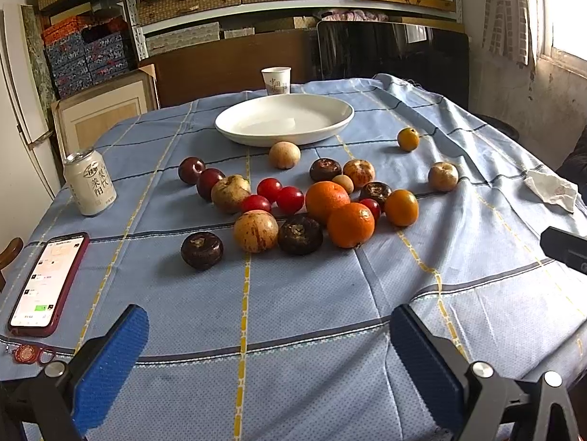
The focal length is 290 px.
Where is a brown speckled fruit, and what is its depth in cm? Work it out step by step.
Pixel: (323, 168)
Opposite edges: (309, 171), (340, 167)
Size in the image = √((340 − 309)² + (171 − 167)²) = 31 px
Physical size ≈ 4.1 cm
Depth = focal length × physical size / size in the image = 290 × 4.1 / 31 = 38.4 cm
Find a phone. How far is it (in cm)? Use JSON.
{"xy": [37, 311], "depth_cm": 23.6}
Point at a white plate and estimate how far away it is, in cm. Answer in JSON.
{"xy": [299, 119], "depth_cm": 55.7}
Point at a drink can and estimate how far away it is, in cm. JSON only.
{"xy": [87, 177], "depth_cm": 34.9}
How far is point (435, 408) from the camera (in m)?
0.063
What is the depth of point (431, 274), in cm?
20.6
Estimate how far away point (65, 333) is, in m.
0.227
